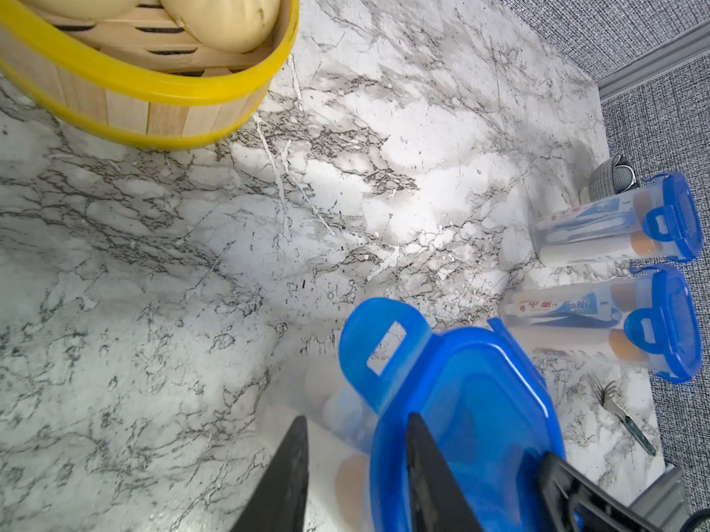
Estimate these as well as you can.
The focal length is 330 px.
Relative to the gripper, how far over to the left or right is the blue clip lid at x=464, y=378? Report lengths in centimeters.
right by 3.9
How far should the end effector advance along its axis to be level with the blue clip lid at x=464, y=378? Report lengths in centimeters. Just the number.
1.8
